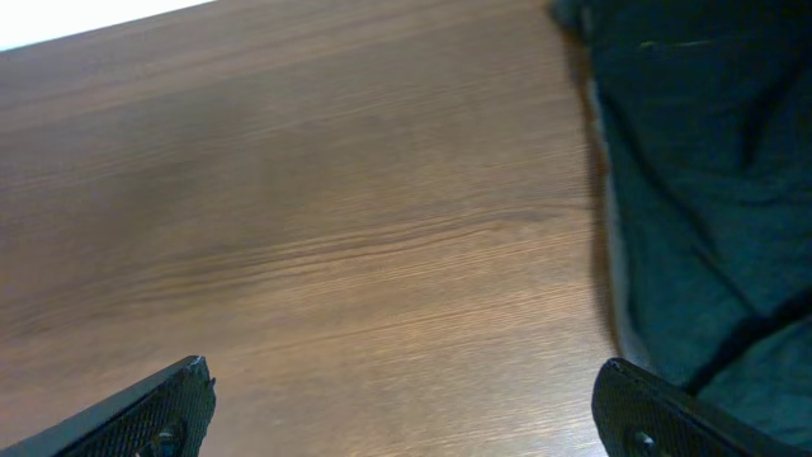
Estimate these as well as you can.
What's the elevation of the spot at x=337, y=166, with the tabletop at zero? 0.0 cm
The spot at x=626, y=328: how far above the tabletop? 1.7 cm
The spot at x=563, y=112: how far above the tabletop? 0.0 cm
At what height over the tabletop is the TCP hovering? 29.1 cm
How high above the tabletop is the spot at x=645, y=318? 2.9 cm
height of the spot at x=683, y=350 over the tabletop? 2.8 cm
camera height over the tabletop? 39.1 cm
